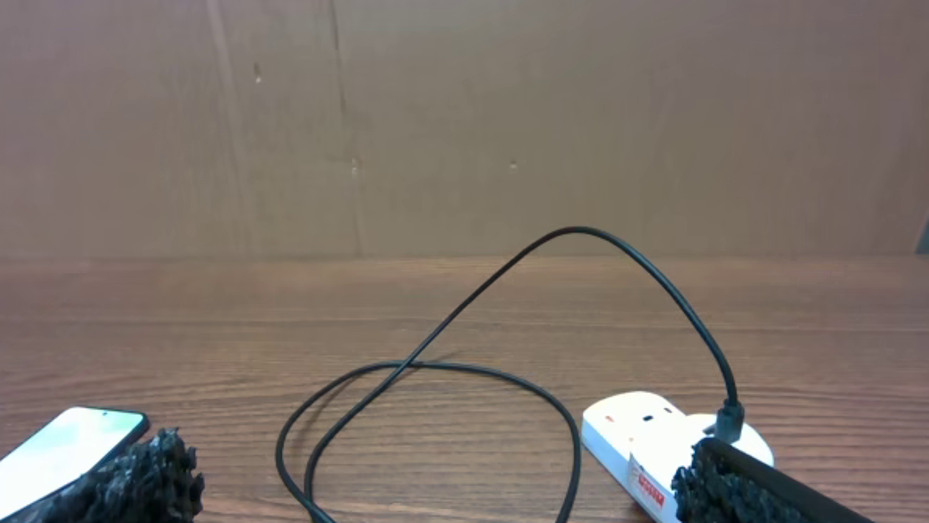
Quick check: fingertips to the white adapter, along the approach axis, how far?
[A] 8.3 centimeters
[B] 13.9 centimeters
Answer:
[B]
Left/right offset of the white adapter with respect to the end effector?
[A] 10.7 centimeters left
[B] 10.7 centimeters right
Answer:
[B]
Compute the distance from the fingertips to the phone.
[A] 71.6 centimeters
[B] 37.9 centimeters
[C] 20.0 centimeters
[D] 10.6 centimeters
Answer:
[B]
